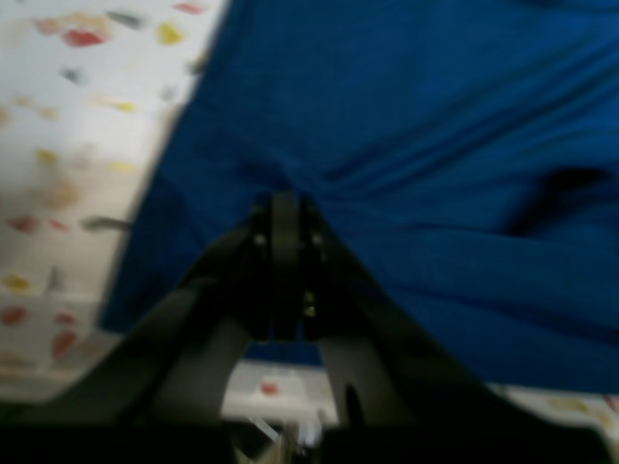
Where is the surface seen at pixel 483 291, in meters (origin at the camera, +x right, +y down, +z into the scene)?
(0.098, 0.034, 0.208)

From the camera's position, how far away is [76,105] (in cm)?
15.4

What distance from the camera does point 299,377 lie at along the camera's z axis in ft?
0.54

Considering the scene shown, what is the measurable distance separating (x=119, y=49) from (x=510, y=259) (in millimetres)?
240

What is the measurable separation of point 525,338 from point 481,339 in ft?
0.10

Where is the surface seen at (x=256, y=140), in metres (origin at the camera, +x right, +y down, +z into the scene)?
(-0.028, -0.047, 0.180)

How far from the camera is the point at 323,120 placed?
7.52 inches

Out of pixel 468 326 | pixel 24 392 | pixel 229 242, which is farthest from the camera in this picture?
pixel 468 326

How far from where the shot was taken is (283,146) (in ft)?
0.60

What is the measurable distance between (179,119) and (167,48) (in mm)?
37

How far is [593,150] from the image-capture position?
0.23 metres

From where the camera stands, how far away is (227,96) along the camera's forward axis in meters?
0.18

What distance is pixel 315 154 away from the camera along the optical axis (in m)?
0.19

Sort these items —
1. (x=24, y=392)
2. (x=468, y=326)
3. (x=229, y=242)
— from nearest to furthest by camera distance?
(x=229, y=242)
(x=24, y=392)
(x=468, y=326)

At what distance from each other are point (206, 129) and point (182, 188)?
1.29 inches

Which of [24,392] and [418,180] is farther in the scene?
[418,180]

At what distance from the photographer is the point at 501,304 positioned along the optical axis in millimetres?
210

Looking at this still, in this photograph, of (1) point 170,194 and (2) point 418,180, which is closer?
(1) point 170,194

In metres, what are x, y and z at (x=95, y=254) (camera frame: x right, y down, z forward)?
(-0.098, 0.010, 0.152)

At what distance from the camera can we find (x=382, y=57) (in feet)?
0.67

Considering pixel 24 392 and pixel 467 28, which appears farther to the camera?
pixel 467 28

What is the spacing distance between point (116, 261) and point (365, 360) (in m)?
0.13

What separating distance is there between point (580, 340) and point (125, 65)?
295mm
